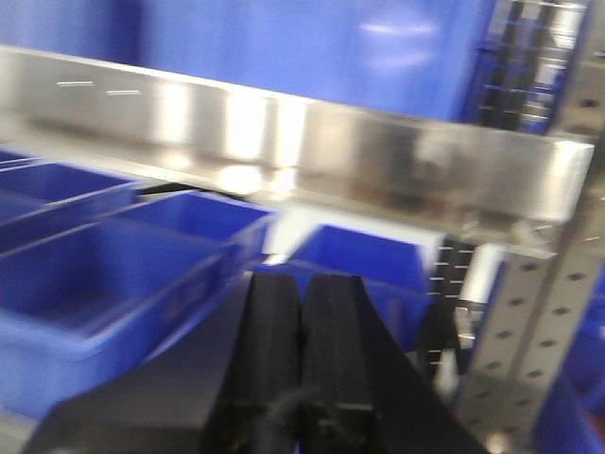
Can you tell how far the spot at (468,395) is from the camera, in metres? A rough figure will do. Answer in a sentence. Looking through the camera, the spot at (468,395) is about 0.67 metres away.
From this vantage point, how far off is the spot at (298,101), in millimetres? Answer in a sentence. From the lens, the spot at (298,101) is about 448 millimetres away.
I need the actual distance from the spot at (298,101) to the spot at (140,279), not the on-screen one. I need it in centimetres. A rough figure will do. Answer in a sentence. Going straight from the spot at (298,101) to the spot at (140,279) covers 73 centimetres.
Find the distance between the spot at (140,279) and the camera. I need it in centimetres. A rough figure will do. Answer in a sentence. The distance from the camera to the spot at (140,279) is 104 centimetres.
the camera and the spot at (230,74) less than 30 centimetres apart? no
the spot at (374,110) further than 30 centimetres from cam yes
